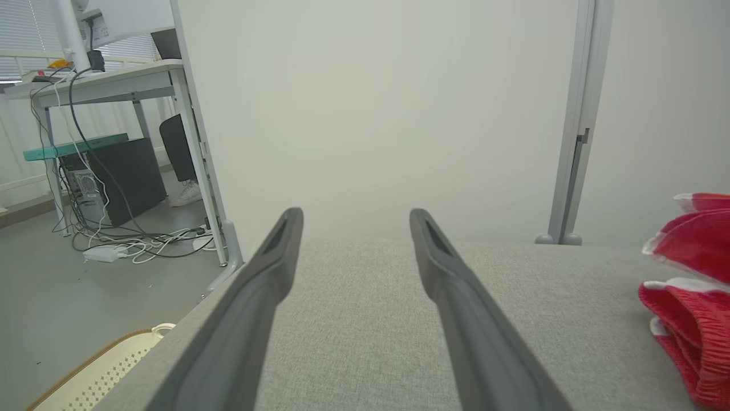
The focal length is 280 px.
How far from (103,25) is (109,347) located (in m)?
1.225

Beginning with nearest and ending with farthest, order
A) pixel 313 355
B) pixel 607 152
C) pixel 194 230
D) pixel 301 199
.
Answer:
pixel 313 355, pixel 607 152, pixel 301 199, pixel 194 230

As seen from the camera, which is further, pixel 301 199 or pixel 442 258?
pixel 301 199

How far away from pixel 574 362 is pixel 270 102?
2.611ft

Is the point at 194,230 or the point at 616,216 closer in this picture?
the point at 616,216

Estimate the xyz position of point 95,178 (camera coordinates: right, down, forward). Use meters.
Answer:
(-1.476, -0.094, 1.454)

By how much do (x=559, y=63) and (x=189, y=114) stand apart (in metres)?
1.077

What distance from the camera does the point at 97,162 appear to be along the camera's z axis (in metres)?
1.463

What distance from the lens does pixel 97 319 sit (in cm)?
87.8

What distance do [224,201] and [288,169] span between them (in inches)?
11.14

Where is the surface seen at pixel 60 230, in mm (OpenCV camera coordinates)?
(-1791, 207, 1534)

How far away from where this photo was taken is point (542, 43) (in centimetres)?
57.0

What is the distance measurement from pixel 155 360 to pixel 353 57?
0.670 m

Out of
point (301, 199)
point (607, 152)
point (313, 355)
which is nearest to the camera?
point (313, 355)

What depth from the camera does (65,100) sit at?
1.134 metres

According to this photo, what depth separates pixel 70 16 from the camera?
97.4 centimetres

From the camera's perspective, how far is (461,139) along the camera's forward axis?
67.0 cm

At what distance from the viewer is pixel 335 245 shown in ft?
1.592

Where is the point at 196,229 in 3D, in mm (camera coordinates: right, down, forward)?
(-864, 170, 1401)

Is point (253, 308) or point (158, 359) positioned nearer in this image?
point (253, 308)

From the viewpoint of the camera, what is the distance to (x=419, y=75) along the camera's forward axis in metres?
0.648

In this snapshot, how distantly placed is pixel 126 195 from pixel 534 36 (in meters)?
2.116

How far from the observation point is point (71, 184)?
1486 mm
